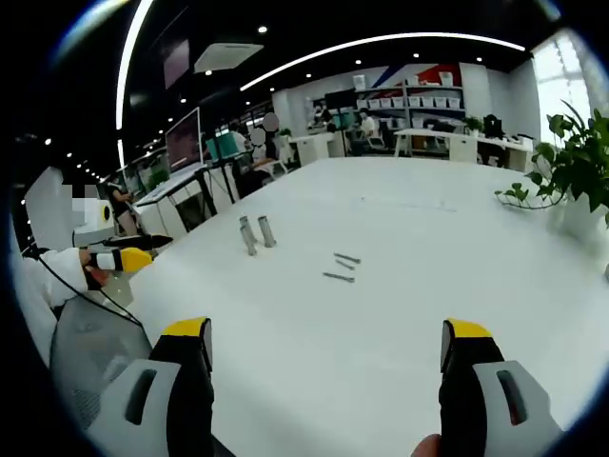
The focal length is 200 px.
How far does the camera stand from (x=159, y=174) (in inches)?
98.64

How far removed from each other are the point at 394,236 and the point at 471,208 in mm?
253

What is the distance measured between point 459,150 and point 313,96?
482.7 cm

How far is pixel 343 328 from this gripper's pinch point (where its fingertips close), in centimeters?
11.4

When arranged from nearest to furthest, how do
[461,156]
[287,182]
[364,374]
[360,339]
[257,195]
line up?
1. [364,374]
2. [360,339]
3. [257,195]
4. [287,182]
5. [461,156]

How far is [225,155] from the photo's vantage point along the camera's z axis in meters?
1.731

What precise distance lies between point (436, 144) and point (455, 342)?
4.803 meters

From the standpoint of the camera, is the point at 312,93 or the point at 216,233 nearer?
the point at 216,233

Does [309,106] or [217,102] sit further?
[309,106]

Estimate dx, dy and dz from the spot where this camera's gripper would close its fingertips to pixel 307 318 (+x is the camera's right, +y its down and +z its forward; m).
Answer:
(-0.016, 0.049, 0.120)

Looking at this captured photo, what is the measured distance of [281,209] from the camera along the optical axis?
0.579 meters

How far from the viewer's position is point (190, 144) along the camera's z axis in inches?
24.72

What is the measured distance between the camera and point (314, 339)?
21.6 centimetres

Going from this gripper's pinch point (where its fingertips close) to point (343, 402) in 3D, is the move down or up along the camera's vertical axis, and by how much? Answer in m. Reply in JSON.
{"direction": "down", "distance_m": 0.101}

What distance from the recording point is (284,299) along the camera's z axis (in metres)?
0.281

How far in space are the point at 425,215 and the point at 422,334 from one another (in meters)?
0.297

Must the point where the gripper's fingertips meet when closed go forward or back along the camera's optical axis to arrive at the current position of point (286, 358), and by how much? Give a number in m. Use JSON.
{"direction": "forward", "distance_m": 0.072}

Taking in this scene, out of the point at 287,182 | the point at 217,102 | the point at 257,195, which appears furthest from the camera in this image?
the point at 217,102

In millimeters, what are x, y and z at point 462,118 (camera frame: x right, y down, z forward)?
(3498, -2755, 3299)

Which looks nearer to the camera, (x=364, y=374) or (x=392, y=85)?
(x=364, y=374)

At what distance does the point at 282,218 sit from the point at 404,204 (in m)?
0.321

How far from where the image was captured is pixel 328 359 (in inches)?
7.48

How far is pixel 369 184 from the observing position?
0.644 metres

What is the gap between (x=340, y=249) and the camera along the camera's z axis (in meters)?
0.363

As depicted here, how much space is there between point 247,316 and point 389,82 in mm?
6093

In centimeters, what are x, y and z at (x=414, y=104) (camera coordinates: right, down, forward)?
(244.5, -324.5, 388.2)

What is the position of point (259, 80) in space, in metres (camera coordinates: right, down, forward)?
(-1.655, -4.371, 4.376)
